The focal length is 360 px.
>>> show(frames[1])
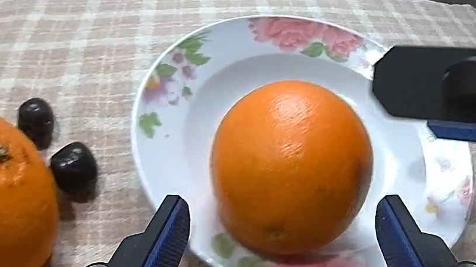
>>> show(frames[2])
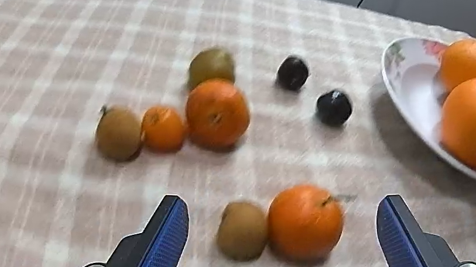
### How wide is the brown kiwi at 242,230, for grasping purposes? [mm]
24

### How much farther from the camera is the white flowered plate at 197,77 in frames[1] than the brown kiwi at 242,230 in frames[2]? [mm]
37

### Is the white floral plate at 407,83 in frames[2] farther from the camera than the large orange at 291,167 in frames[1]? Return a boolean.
true

